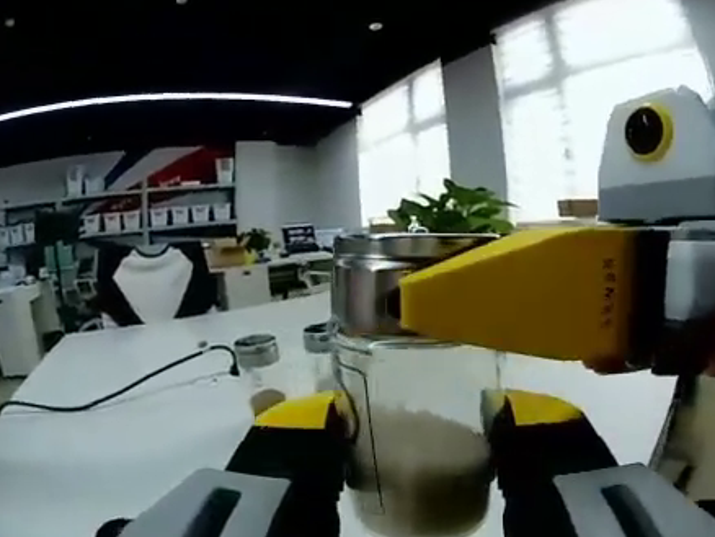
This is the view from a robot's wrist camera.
Prompt: What is the distance between the camera and the surface at (257, 343)? Answer in feet. Format: JSON
Response: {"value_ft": 1.3}

Prompt: Determine the distance from the surface at (505, 133) to the surface at (637, 204). Answer in feet. Format: JSON
Response: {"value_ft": 8.9}

Prompt: From this vantage point, how far off is the surface at (637, 204)? Answer in feet. Format: JSON
Response: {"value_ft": 0.4}

Prompt: Let me know the depth of the surface at (270, 403). Answer in feet. Format: JSON
Response: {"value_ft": 1.2}

